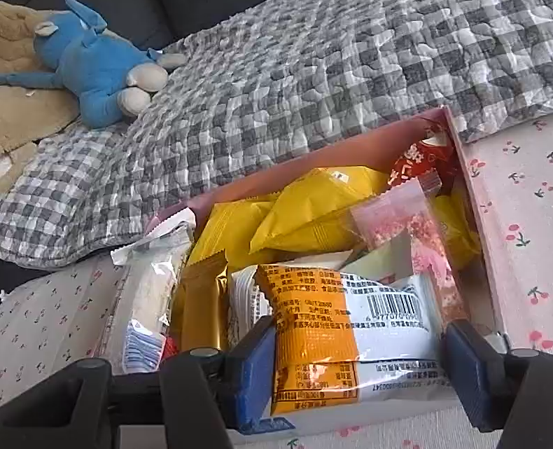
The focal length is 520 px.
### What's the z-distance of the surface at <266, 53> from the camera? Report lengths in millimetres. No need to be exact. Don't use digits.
Five hundred sixty-three millimetres.

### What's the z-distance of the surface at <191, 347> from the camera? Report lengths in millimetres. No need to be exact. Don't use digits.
Two hundred ninety-five millimetres.

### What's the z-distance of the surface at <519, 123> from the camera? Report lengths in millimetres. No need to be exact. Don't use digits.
Three hundred forty-four millimetres.

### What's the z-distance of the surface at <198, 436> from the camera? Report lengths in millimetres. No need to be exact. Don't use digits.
Seventy-one millimetres.

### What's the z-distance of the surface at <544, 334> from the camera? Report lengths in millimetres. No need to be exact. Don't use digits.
Two hundred twenty millimetres.

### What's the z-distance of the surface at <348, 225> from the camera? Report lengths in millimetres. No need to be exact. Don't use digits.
Two hundred seventy-five millimetres.

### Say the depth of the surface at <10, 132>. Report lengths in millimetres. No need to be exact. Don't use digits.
Seven hundred ninety-six millimetres.

